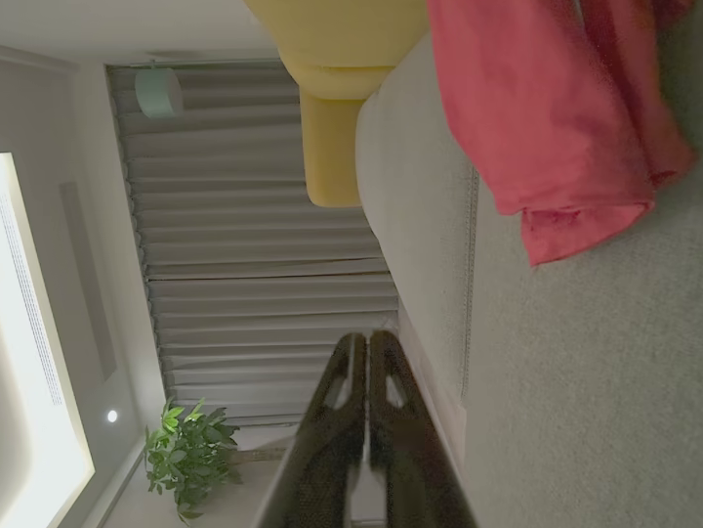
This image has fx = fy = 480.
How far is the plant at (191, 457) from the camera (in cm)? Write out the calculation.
True span ≈ 69.6 cm
Edges: (187, 415), (197, 516)
Span in the image = √((197 - 187)² + (516 - 415)²) = 101 px
Distance = focal length × true span / span in the image = 480 × 69.6 / 101 = 330.8 cm
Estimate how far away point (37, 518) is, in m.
2.596
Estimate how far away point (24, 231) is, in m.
2.659
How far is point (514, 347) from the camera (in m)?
0.296
